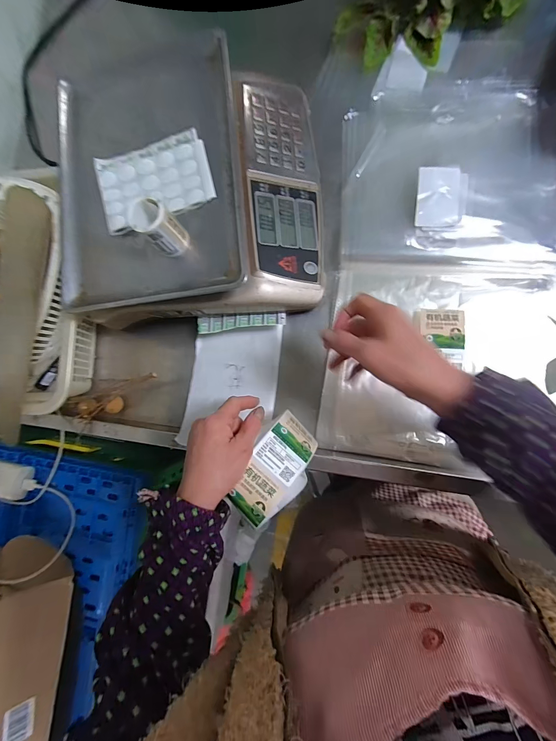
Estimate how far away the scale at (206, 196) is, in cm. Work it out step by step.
Edge pixels: (194, 33), (194, 316)
Real size: about 40.2 cm
Size in the image = 316 - 33 = 283 px
Focal length: about 310 px
Distance from the camera = focal length * real size / size in the image = 310 * 40.2 / 283 = 44.0 cm
